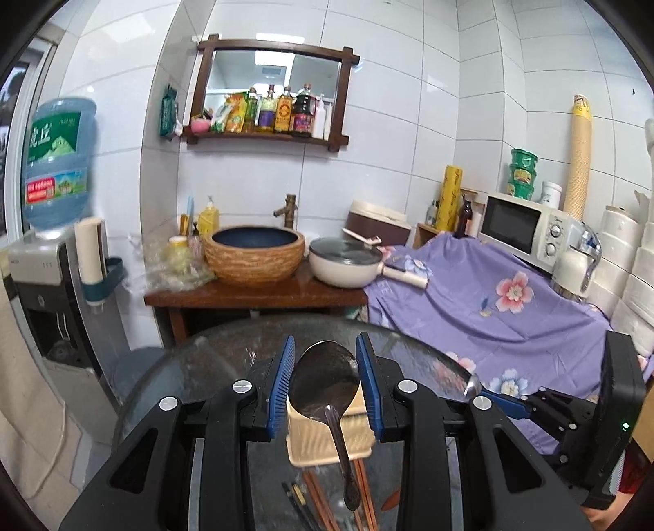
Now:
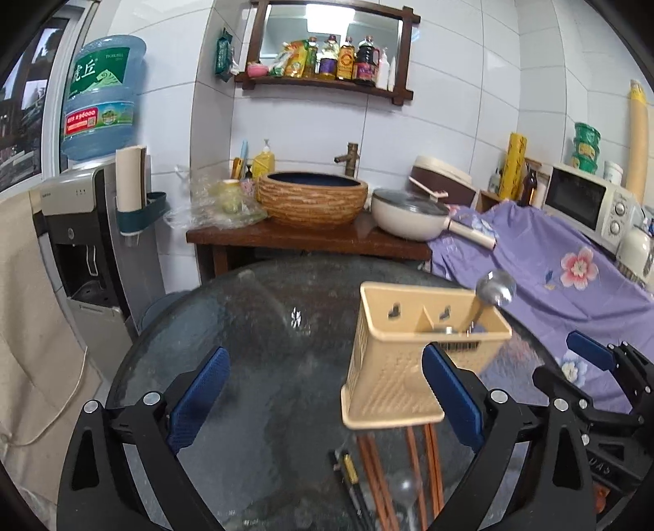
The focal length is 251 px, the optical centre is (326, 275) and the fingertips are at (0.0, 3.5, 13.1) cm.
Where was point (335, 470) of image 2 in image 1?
[288, 496]
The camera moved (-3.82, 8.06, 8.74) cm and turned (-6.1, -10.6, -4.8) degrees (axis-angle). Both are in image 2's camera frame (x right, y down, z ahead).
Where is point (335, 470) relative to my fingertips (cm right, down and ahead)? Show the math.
Same point in image 1: (288, 496)
Lens distortion: too large to triangulate
Depth ≈ 20.2 cm
Right of the camera ≈ 0.9 cm
Down from the camera ≈ 20.2 cm
From the fingertips = (right, down, depth) - fingertips = (0.9, 20.2, 20.2) - (0.0, 3.5, 13.1) = (0.9, 16.7, 7.1) cm
Between the fingers? no
